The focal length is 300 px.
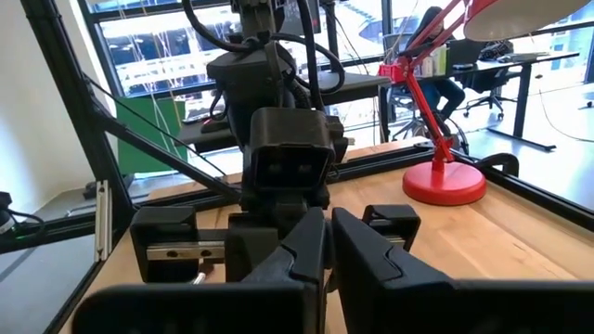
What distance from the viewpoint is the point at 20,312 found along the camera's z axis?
1.395 ft

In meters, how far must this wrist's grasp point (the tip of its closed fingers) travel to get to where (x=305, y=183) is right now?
0.097

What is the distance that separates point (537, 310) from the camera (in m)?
0.035

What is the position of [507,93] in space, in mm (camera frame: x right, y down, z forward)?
(2382, -857, 3476)

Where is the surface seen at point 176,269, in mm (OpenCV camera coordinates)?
(-84, 69, 199)

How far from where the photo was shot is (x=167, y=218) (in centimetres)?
17.5

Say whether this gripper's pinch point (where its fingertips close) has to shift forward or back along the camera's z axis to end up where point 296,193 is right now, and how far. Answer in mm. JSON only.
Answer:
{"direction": "forward", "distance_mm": 98}

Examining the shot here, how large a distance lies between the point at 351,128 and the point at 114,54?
8.637 ft

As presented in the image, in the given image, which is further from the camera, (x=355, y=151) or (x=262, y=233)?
(x=355, y=151)

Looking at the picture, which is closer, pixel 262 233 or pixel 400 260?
pixel 400 260

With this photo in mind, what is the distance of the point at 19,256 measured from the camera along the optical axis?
1.889 ft

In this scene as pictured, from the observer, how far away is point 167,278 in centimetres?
20.0

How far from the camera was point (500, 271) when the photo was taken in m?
0.375

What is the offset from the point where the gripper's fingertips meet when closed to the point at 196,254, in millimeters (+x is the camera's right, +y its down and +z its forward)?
(-77, 37, 78)

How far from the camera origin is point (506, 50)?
2689 mm

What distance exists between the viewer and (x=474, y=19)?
0.346 metres

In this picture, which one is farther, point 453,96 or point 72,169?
point 72,169

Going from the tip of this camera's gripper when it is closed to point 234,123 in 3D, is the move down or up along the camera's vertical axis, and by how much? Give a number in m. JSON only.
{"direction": "up", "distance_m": 0.052}

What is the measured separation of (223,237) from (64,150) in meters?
3.878

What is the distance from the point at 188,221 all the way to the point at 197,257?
0.085 ft

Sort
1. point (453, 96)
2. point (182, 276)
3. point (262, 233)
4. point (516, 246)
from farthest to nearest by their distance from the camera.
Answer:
point (453, 96), point (516, 246), point (182, 276), point (262, 233)

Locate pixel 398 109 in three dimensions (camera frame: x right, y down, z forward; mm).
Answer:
(1080, -641, 3393)

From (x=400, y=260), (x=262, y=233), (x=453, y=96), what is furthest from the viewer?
(x=453, y=96)

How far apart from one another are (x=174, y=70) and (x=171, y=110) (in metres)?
0.453

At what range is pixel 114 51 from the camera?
3.072m

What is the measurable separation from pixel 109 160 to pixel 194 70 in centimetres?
300.7

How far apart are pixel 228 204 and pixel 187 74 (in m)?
3.039
